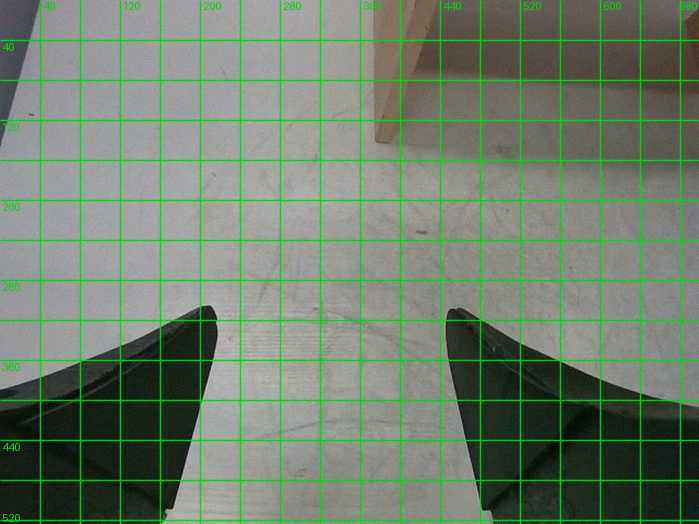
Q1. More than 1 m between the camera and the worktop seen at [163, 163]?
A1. No

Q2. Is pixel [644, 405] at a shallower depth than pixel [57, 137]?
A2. Yes

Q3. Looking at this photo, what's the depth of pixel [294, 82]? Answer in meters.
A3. 0.438 m

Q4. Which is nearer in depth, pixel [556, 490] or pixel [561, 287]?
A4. Pixel [556, 490]

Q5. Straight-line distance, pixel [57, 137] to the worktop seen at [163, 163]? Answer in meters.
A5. 0.102 m

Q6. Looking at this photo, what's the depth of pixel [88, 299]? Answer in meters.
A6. 0.356 m

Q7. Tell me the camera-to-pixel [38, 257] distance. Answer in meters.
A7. 0.362 m

